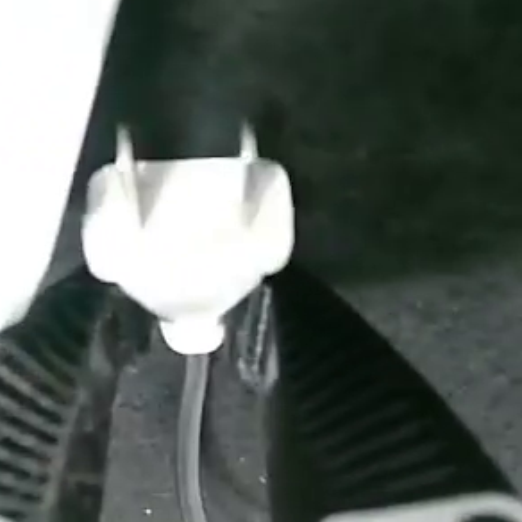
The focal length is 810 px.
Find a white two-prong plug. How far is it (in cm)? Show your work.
Location: (186, 235)
Opposite edges: (122, 288), (257, 147)
Size in pixels = sqrt((257 - 122)^2 + (288 - 147)^2) = 195 px
True size ≈ 2.7 cm
Distance from the camera = focal length * true size / size in pixels = 810 * 2.7 / 195 = 11.2 cm
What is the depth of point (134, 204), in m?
0.103
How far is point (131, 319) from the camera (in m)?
0.117
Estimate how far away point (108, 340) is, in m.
0.110
